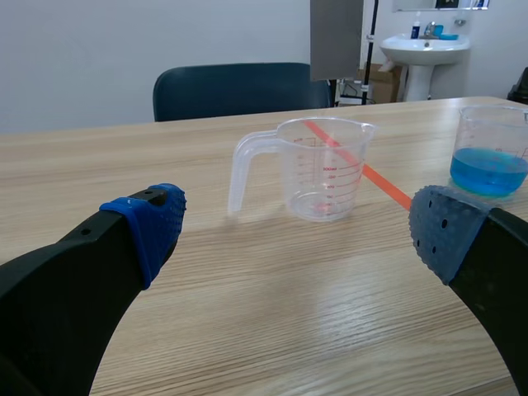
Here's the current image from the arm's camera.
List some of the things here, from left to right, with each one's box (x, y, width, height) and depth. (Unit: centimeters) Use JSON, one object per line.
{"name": "dark blue chair", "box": [153, 63, 178, 58], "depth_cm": 77.9}
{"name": "clear plastic measuring cup", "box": [228, 118, 148, 103], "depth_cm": 29.1}
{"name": "gray panel", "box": [310, 0, 54, 80], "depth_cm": 30.2}
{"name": "cardboard box", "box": [357, 64, 45, 40], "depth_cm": 238.9}
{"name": "white pedestal sink", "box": [380, 35, 90, 66], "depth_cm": 211.1}
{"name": "clear plastic measuring cup", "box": [450, 106, 78, 90], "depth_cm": 36.6}

